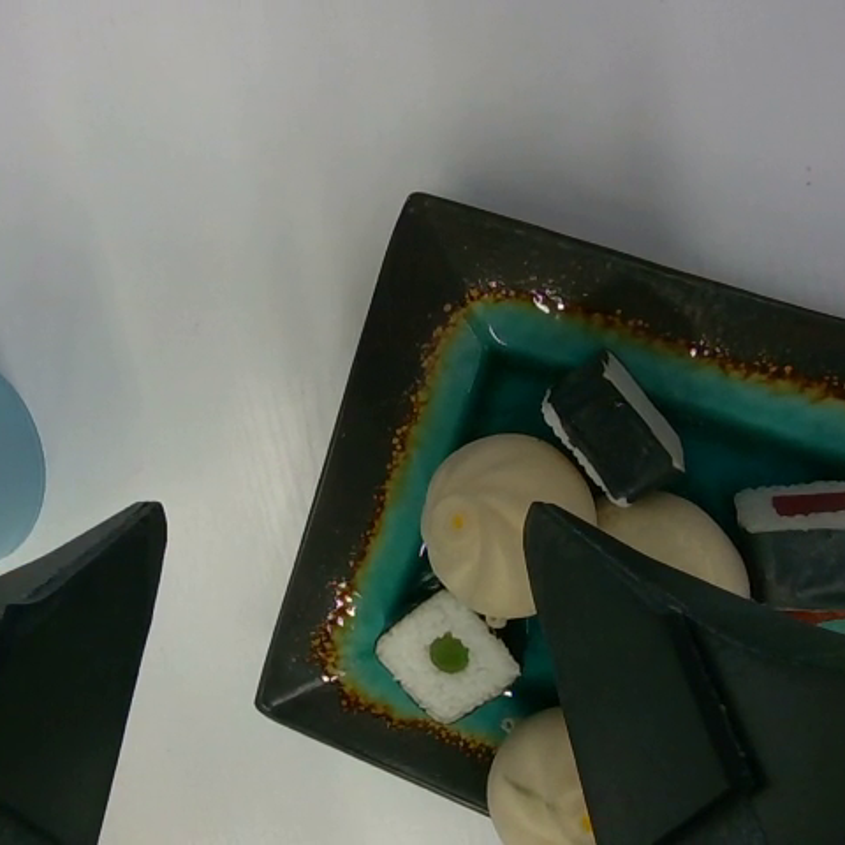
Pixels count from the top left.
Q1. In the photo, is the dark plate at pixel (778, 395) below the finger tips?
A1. No.

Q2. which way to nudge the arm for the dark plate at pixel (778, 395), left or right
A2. Right.

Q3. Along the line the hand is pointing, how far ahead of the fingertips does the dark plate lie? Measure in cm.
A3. 6.5 centimetres.

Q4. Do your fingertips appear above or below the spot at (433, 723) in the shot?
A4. Above.

